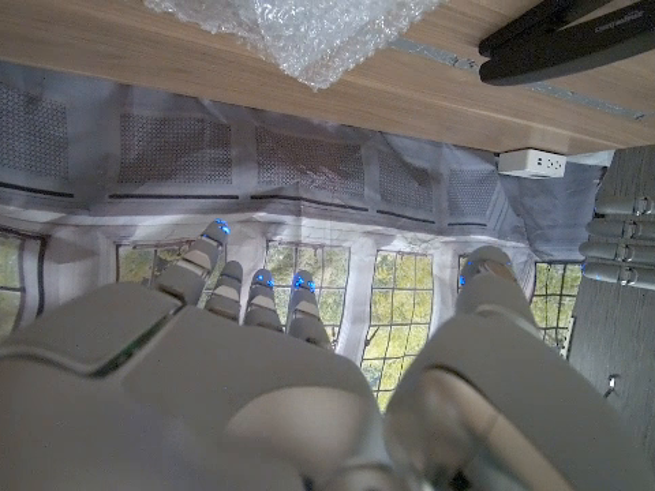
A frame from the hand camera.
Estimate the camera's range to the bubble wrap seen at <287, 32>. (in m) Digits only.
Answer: 0.255
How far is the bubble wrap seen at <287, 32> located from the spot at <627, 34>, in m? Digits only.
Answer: 0.233
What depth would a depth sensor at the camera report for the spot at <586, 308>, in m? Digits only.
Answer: 1.774
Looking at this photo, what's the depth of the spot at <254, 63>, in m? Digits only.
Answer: 0.368
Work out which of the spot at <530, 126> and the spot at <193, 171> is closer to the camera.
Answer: spot at <193, 171>
